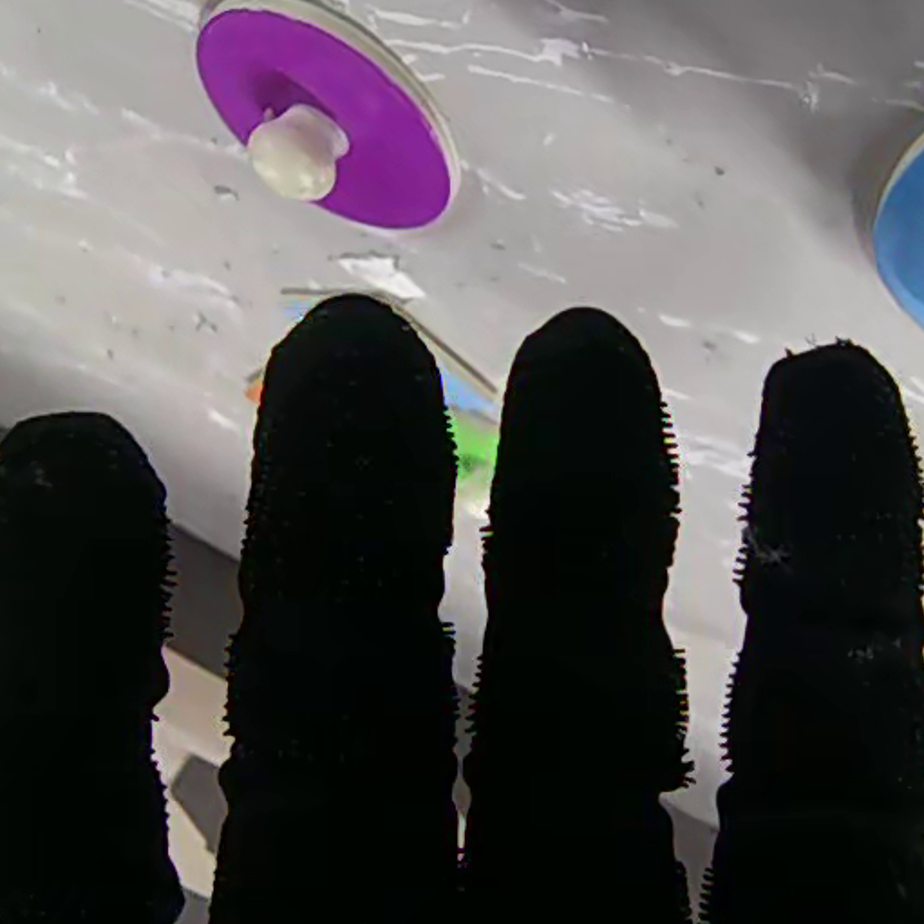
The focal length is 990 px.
required jaw opening for the small white knob @ (297, 143)	1.3 centimetres.
the small white knob @ (297, 143) camera depth	14.6 centimetres.
camera-to-purple circle @ (273, 62) distance	14.2 centimetres.
distance from the purple circle @ (273, 62) to the small white knob @ (297, 143)	1.2 centimetres.
